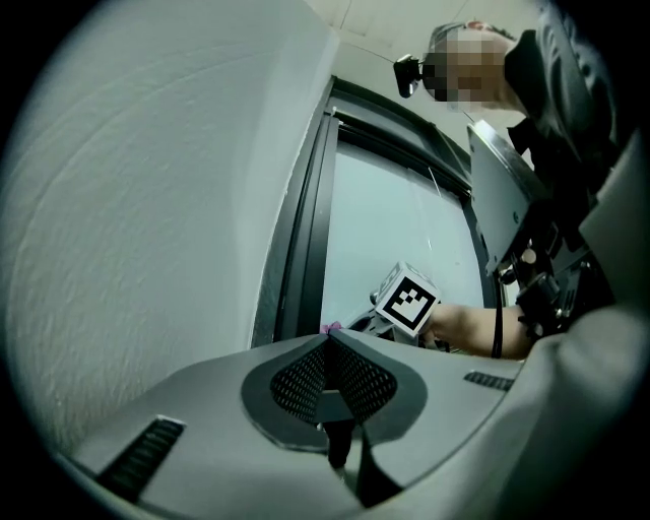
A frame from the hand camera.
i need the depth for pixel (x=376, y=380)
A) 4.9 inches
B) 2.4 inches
B) 2.4 inches
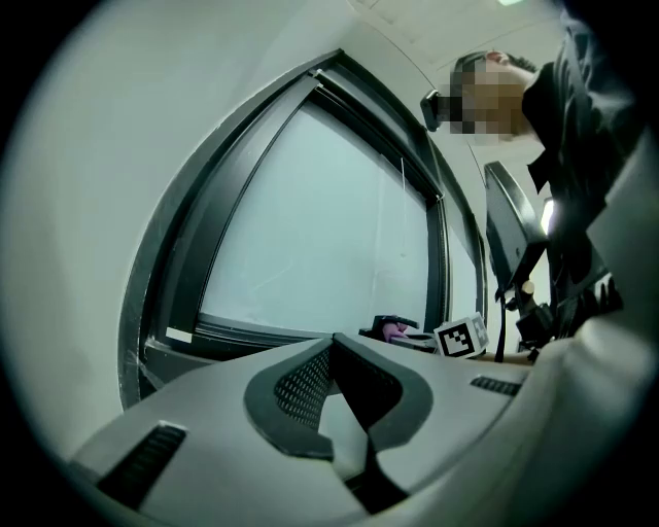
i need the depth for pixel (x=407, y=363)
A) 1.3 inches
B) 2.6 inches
B) 2.6 inches
